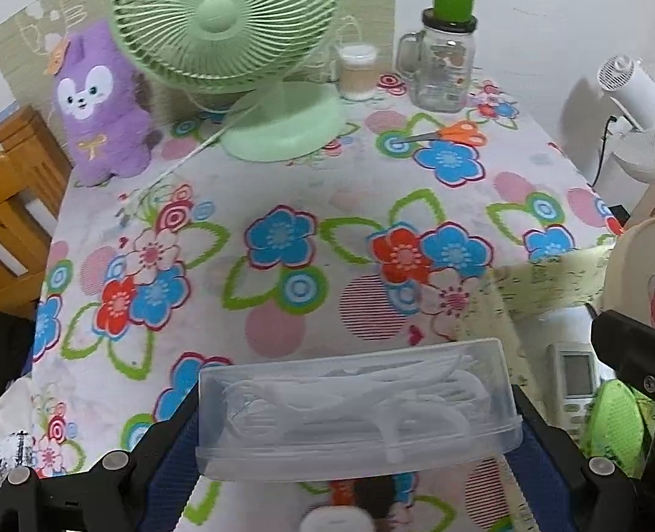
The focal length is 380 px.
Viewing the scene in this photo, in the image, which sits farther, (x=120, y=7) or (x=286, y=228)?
(x=286, y=228)

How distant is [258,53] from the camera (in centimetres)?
30.0

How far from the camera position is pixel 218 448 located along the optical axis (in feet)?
0.307

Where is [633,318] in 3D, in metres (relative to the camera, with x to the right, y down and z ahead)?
(0.108, 0.018, 0.101)

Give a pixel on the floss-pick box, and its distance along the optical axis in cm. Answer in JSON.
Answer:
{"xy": [356, 415], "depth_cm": 9.5}

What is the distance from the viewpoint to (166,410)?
11.55 inches

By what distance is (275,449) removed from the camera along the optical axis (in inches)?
3.62

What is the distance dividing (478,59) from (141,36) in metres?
0.567

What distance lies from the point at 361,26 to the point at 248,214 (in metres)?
0.347

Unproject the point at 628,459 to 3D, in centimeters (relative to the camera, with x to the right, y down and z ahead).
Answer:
(23.5, 15.3, 19.7)

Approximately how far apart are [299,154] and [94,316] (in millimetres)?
308

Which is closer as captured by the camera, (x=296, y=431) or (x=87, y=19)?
(x=296, y=431)

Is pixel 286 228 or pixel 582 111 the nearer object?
pixel 286 228

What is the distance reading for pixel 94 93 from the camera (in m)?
0.380

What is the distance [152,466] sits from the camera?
7.1cm

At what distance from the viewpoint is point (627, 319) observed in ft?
0.299

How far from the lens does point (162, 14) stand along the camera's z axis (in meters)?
0.246

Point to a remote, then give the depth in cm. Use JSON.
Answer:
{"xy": [574, 388], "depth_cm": 23.9}

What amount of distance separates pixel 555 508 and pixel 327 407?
0.065 m
